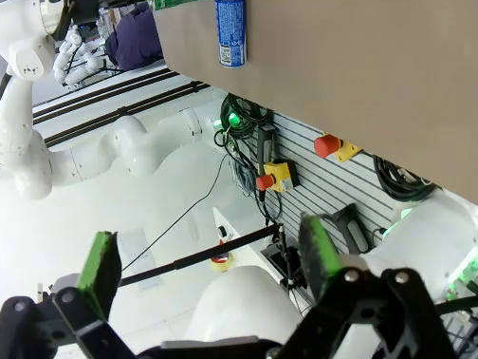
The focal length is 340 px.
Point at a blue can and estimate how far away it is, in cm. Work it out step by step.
Position in the image: (230, 19)
Opposite edges: (217, 30), (245, 28)
Apparent size = sqrt((245 - 217)^2 + (30 - 28)^2) = 28 px
Real size: about 4.9 cm
Depth = focal length * real size / apparent size = 340 * 4.9 / 28 = 59.5 cm
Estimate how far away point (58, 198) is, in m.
1.651
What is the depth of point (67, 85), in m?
2.917
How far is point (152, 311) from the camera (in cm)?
170.4
